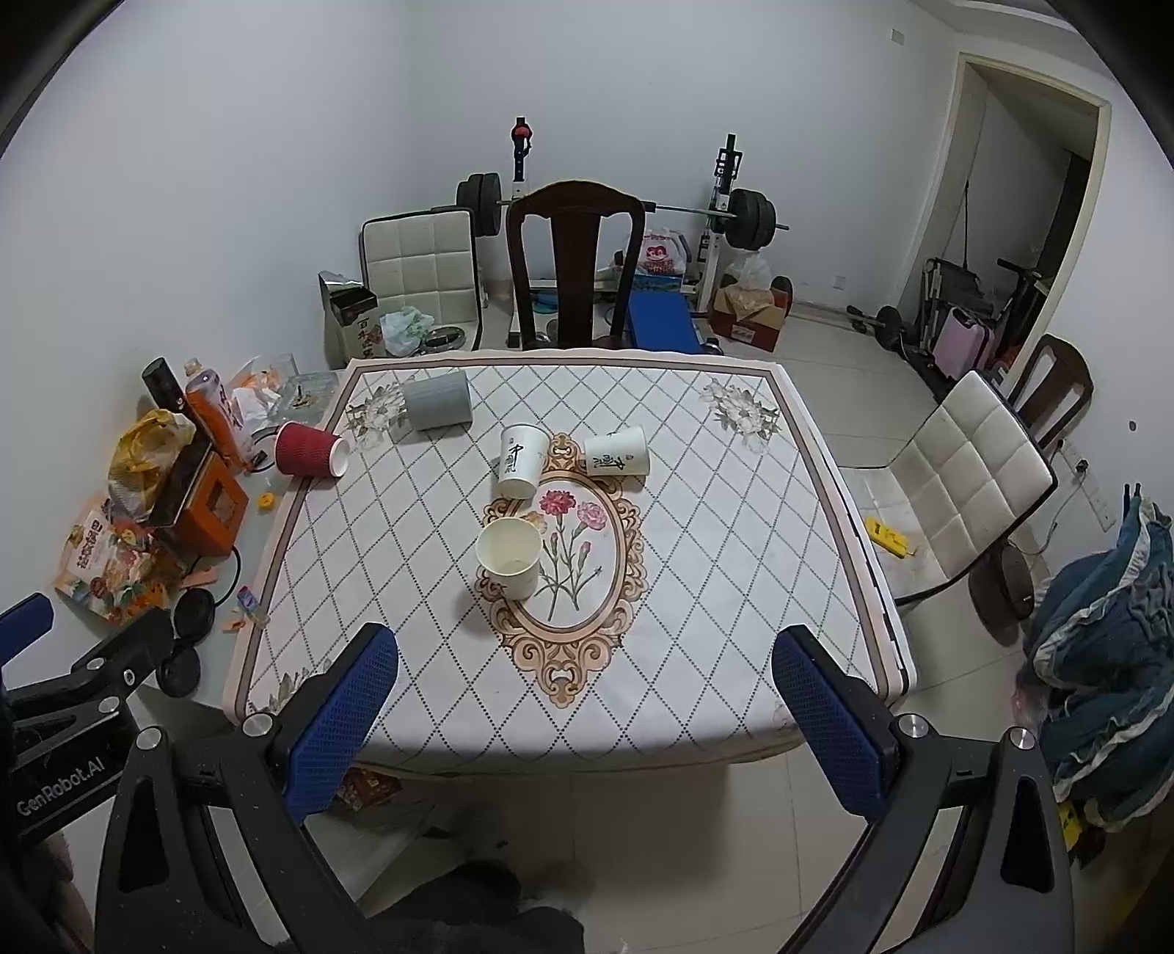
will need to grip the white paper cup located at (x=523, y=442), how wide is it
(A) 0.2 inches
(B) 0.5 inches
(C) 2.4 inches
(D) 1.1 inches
(C) 2.4 inches

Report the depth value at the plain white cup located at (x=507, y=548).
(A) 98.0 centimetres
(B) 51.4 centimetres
(B) 51.4 centimetres

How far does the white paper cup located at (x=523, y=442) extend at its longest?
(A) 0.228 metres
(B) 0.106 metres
(B) 0.106 metres

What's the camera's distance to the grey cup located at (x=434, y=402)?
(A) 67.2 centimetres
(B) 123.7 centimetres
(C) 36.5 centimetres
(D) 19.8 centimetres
(A) 67.2 centimetres

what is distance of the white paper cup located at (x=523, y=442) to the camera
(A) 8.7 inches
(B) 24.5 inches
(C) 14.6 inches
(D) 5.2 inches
(B) 24.5 inches

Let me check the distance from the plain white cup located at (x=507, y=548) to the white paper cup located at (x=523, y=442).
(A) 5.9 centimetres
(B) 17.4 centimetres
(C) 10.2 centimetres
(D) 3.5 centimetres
(B) 17.4 centimetres

